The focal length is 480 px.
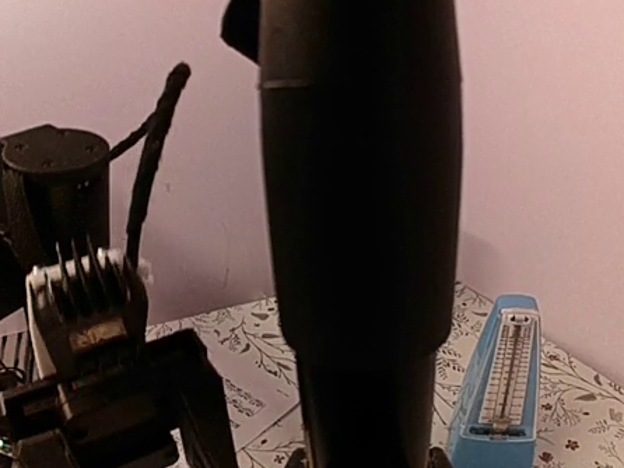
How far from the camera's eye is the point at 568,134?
1.850 feet

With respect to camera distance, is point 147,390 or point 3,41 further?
point 3,41

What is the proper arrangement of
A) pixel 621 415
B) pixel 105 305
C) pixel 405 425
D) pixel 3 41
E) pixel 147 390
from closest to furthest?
pixel 405 425 → pixel 105 305 → pixel 147 390 → pixel 621 415 → pixel 3 41

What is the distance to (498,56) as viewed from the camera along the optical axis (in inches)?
25.40

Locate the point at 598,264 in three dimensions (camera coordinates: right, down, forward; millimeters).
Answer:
(381, 43, 556)

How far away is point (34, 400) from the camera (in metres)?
0.160

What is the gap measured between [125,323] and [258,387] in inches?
19.52

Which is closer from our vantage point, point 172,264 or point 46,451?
point 46,451

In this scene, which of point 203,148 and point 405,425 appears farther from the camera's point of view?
point 203,148

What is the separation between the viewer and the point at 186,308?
0.841 m

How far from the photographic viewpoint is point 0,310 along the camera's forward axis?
24.5 cm

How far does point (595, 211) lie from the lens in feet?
1.796

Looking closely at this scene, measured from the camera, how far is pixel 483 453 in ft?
1.371

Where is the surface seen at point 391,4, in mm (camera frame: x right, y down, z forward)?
(8, -26, 49)

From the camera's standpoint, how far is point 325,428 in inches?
2.61

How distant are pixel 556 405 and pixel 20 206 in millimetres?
600

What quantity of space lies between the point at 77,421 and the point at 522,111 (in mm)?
664

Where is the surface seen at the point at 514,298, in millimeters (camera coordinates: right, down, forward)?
(183, 59, 404)

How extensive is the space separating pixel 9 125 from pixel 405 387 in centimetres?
75.1

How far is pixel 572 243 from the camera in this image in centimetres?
59.2

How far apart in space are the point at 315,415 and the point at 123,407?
0.134 m

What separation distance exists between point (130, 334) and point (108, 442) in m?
0.066

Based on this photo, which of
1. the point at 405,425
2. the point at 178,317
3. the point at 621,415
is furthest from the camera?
the point at 178,317
